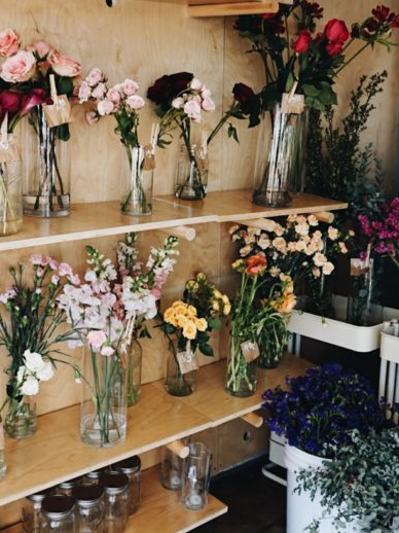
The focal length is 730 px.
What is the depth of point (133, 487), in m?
2.426
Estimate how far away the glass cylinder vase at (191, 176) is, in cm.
242.0
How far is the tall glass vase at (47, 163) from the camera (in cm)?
204.1
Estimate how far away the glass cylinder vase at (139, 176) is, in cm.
217.4
